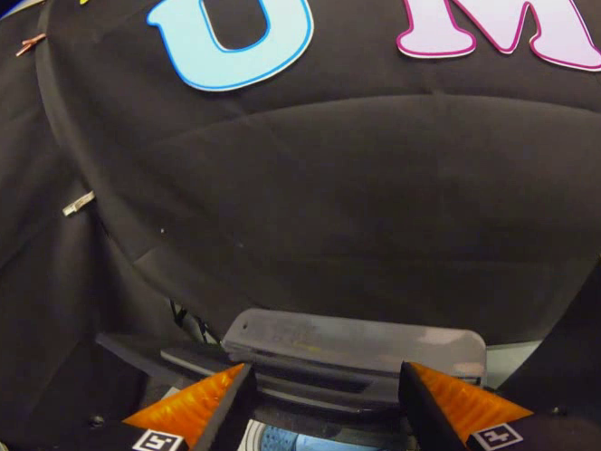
In this image, which is closer: the point at (174, 291) or the point at (357, 276)?
the point at (357, 276)
Which one is less deep in the scene, the point at (187, 201) or the point at (297, 305)?
the point at (187, 201)
Give the 3D distance separating the point at (187, 201) and the point at (174, 291).
44.0 cm
For this image, determine the depth of the point at (538, 142).
35.0 cm
